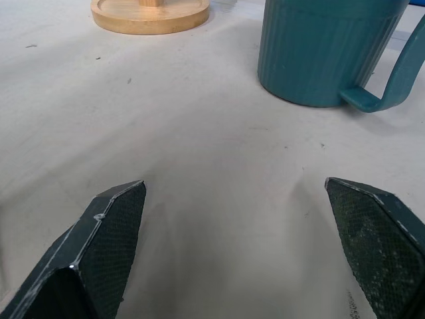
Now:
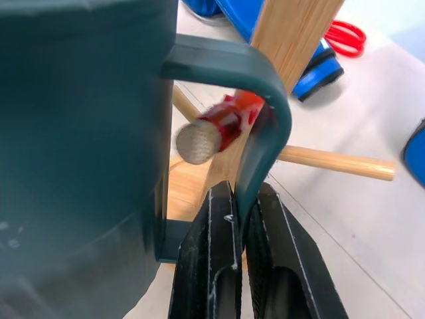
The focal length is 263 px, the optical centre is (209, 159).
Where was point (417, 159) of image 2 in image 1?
out of view
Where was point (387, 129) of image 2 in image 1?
out of view
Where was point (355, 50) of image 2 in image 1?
out of view
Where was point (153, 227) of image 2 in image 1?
on the gripper
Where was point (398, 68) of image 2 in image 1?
out of view
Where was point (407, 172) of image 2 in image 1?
out of view
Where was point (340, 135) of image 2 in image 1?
out of view
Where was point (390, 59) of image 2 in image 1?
out of view
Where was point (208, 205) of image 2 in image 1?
on the gripper
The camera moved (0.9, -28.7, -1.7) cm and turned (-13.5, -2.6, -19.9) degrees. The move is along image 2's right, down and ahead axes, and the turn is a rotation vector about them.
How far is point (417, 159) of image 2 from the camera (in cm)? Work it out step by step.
Same point in image 1: out of view, so can't triangulate
Depth by eye ≈ 29.4 cm
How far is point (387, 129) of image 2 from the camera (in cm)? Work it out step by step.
Same point in image 1: out of view, so can't triangulate
Depth by eye ≈ 33.5 cm
